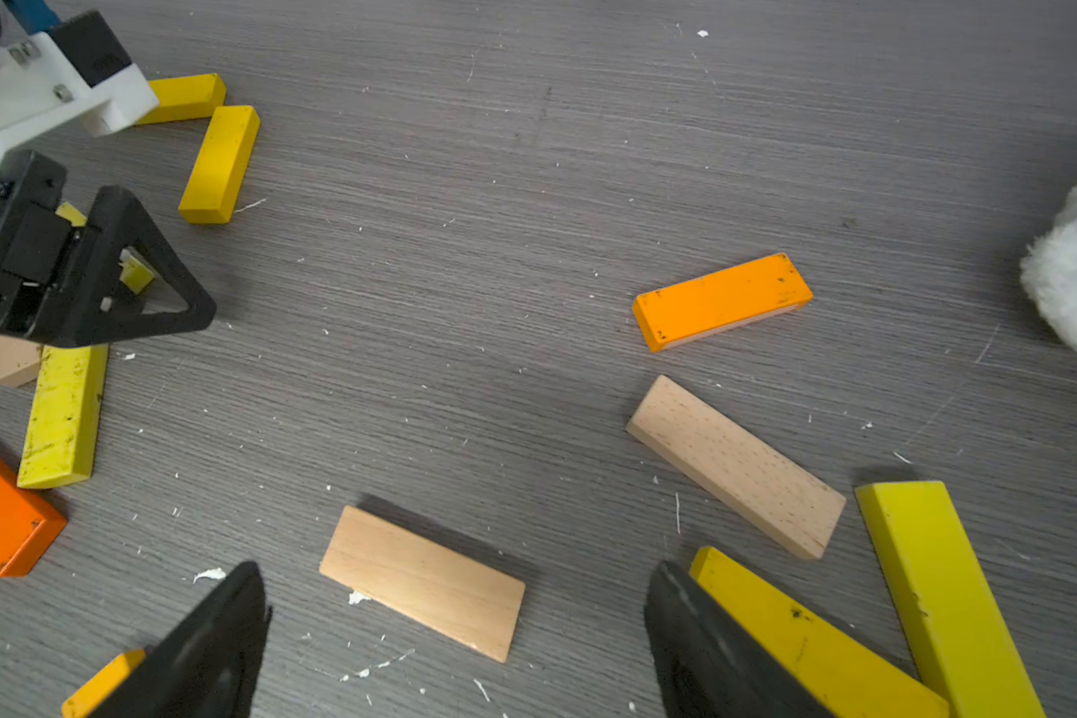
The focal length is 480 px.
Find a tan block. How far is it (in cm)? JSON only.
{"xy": [421, 583], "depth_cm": 20.8}
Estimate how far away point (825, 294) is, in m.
0.263
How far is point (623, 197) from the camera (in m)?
0.305
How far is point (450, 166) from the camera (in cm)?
33.0
